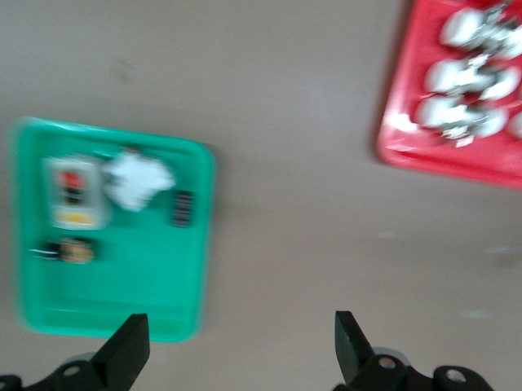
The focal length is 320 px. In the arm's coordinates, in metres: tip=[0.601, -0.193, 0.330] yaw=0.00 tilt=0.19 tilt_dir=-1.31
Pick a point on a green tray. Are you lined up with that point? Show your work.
Green tray: at (148, 268)
Spot straight below the gripper: (246, 181)
Error right in the image ≈ -0.165 m
Error up in the image ≈ -0.141 m
Image right, in the arm's axes = (cos(yaw), sin(yaw)) = (cos(0.00), sin(0.00)) = (1.000, 0.000)
Image up, in the arm's axes = (-sin(yaw), cos(yaw)) = (0.000, 1.000)
Move = error right × image right + error up × image up = -0.165 × (1.000, 0.000) + (-0.141) × (0.000, 1.000) = (-0.165, -0.141) m
Target = tip + move = (0.601, -0.193) + (-0.165, -0.141) = (0.436, -0.334) m
Distance to move = √((-0.165)² + (-0.141)²) = 0.217 m
Lined up (within 0.02 m)? 0.217 ≥ 0.02, so no
